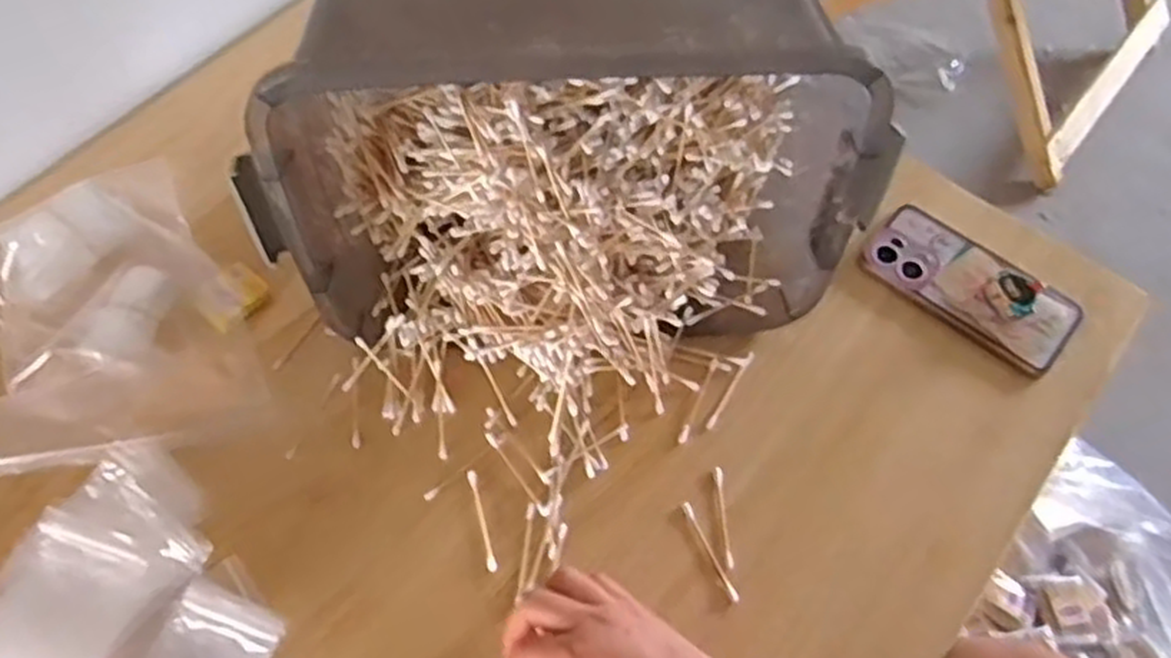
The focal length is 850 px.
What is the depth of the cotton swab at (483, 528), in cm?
57.9
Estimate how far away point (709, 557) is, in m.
0.57
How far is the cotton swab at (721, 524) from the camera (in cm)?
58.5
